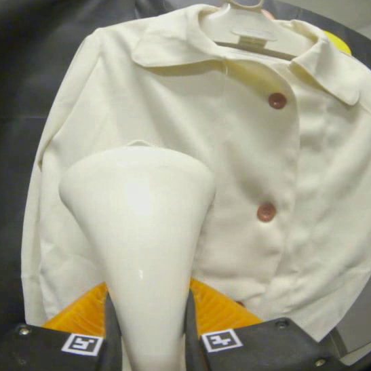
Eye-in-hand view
[request] Let me know whether the shirt at <312, 164> is farther from the camera than 10 centimeters. Reply YES or NO.
[reply] YES
[request] What's the depth of point <295, 293> in this frame? I need it in cm. No need to be exact.
[reply] Its depth is about 15 centimeters.
[request] Find the distance between the shirt at <312, 164> and point <112, 133>. I need it in cm. No need to be exact.
[reply] That's roughly 17 centimeters.
[request] Please estimate how far point <249, 157> lies from point <209, 99>. I need it in cm. No need to be exact.
[reply] ~6 centimeters
[request] For the log: distance between point <325, 115> and point <168, 99>? I need it in cm. No need to be exact.
[reply] 14 centimeters or so.
